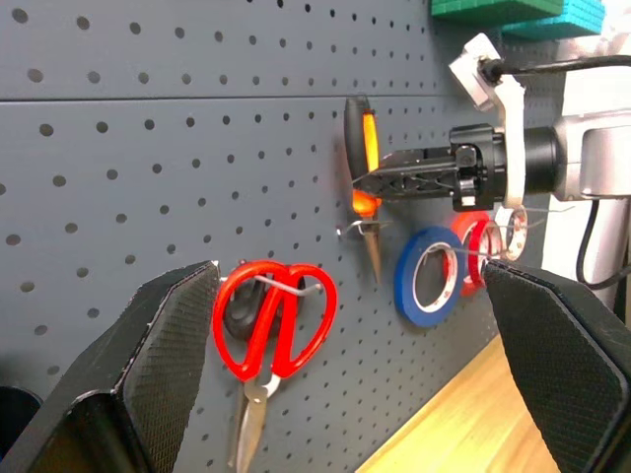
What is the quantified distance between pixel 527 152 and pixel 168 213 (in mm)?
251

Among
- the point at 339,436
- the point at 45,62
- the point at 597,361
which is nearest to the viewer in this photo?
the point at 597,361

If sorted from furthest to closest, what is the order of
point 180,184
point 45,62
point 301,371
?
1. point 301,371
2. point 180,184
3. point 45,62

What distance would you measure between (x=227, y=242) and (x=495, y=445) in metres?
0.39

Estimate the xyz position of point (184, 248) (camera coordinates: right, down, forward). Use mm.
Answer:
(-86, 5, 255)

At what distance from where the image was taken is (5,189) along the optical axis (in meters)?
0.19

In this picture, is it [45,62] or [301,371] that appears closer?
[45,62]

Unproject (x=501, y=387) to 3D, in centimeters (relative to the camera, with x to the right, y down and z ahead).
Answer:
(24.6, 19.4, 51.0)

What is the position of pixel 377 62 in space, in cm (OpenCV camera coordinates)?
(5.5, -16.0, 34.4)

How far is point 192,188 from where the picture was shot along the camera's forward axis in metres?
0.25

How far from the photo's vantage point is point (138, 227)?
23.2 centimetres

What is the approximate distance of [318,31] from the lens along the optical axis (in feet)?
0.95

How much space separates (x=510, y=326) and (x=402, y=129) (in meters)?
0.33

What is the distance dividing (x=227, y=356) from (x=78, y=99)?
0.588 ft

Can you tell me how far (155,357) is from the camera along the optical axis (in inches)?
2.69

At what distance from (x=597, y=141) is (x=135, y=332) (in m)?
0.30

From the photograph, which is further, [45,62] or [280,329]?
[280,329]

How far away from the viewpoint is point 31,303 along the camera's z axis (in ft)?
0.67

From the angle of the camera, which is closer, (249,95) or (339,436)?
(249,95)

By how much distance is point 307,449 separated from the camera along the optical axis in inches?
15.28

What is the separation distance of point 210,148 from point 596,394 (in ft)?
0.78

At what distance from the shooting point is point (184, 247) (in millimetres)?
254

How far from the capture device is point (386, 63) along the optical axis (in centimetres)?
35.3
